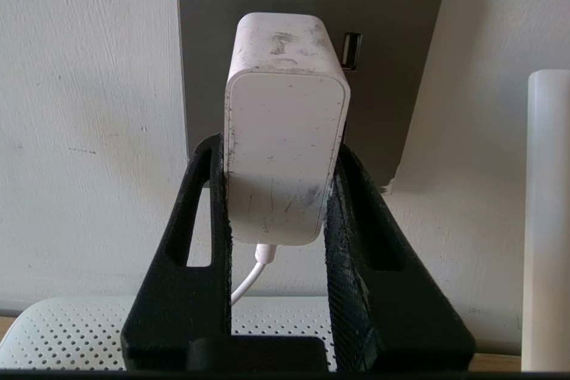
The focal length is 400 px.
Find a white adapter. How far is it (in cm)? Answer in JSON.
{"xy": [283, 143], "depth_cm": 10.9}
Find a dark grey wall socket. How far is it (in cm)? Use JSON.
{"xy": [396, 63], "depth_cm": 14.7}
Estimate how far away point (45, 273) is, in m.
0.236
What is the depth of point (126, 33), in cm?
16.0
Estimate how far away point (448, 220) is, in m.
0.185
